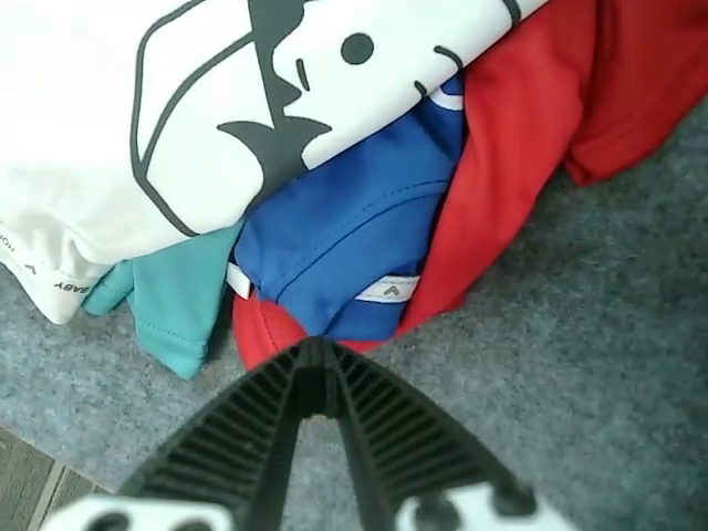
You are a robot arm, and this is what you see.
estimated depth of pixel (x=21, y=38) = 16cm
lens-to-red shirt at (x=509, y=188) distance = 17cm
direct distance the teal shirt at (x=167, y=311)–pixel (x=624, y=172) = 19cm
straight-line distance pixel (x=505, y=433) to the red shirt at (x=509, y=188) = 10cm
